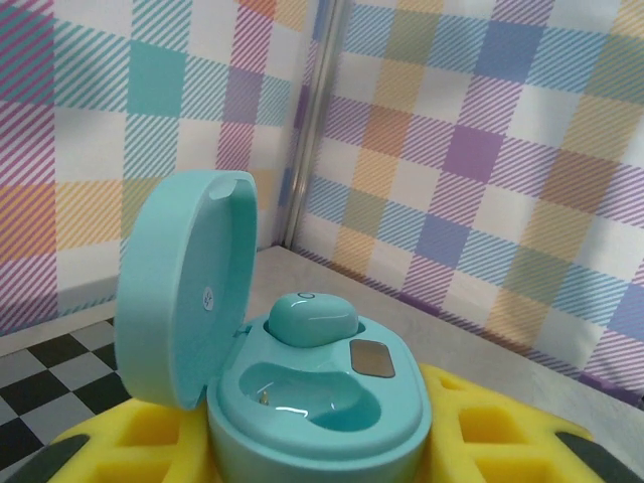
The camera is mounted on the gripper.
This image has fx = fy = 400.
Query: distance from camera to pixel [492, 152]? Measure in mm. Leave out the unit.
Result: 710
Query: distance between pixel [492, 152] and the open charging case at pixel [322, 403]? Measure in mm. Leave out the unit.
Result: 740
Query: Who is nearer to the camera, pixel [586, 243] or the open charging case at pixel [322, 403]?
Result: open charging case at pixel [322, 403]
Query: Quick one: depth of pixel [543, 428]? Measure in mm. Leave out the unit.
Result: 61
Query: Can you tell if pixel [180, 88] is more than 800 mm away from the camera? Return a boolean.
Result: False
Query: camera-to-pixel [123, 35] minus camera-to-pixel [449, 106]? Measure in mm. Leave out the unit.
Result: -262
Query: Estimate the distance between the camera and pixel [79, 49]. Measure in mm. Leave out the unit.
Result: 434
